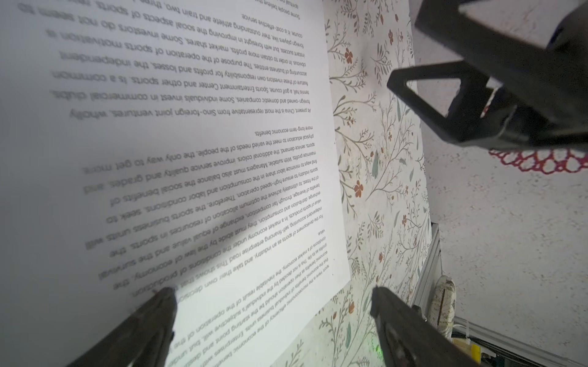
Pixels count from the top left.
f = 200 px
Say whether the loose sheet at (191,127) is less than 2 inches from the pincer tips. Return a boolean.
false
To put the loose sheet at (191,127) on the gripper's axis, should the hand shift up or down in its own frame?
up
